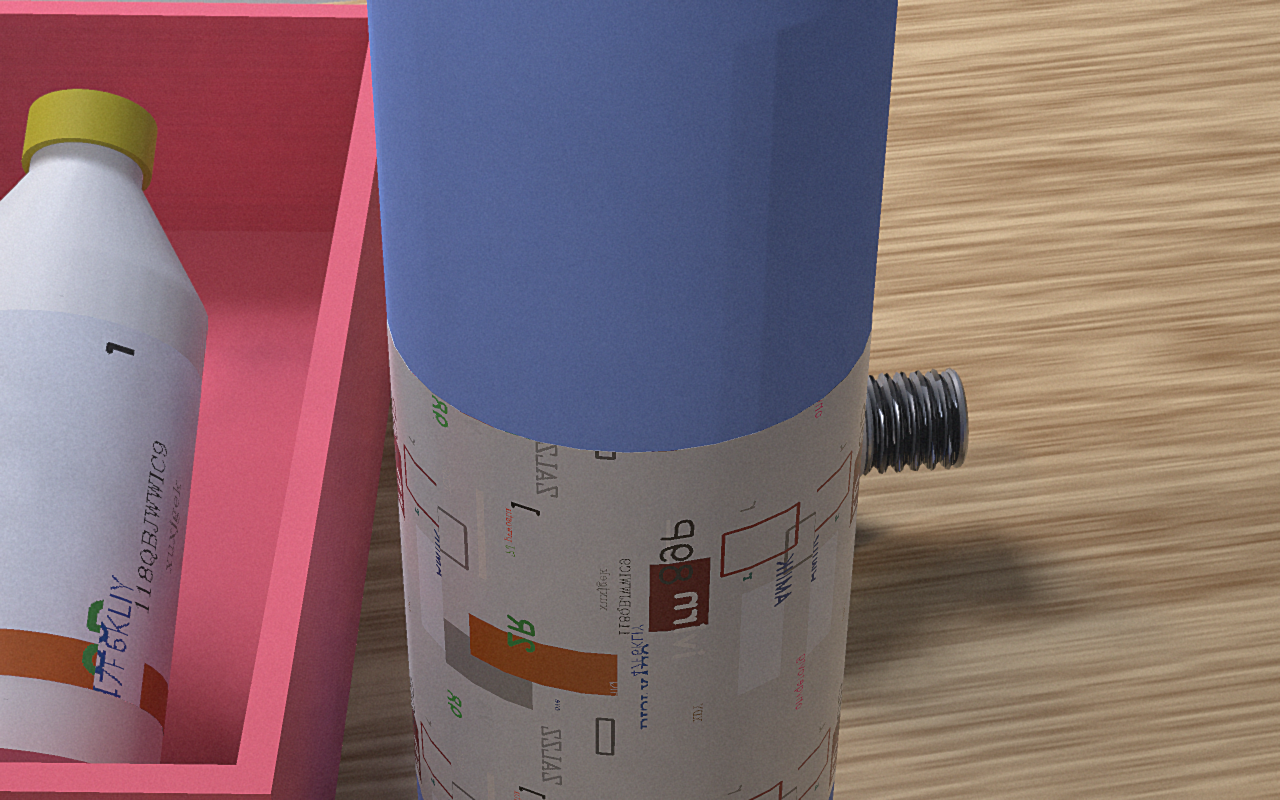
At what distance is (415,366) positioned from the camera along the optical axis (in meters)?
0.44

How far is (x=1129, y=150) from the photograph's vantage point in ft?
2.59

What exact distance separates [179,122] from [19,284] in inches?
7.36

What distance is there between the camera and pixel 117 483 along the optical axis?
0.53m

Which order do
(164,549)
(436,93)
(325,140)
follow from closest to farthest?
(436,93)
(164,549)
(325,140)

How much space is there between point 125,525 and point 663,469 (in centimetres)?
15.5

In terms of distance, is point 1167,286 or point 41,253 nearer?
point 41,253

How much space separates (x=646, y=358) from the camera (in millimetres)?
410

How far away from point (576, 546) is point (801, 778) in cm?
8.7

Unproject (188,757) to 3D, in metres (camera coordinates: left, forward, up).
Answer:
(0.103, 0.574, -0.082)

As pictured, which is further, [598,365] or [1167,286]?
[1167,286]

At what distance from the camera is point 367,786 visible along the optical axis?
1.876 ft

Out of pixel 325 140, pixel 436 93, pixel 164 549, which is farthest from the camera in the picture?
pixel 325 140

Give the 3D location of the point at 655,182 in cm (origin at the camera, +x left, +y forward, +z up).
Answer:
(-0.2, 38.9, 3.4)

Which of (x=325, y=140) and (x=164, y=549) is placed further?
(x=325, y=140)

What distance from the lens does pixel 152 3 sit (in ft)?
2.31

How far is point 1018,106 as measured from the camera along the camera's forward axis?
809mm

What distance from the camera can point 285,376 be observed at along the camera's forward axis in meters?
0.69

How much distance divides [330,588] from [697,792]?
0.387 feet

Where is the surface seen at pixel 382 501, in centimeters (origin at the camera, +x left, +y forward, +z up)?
(6.7, 65.1, -2.6)

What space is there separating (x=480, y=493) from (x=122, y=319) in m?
0.14

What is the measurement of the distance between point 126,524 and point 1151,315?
321 mm

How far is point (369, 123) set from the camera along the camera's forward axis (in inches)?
25.79
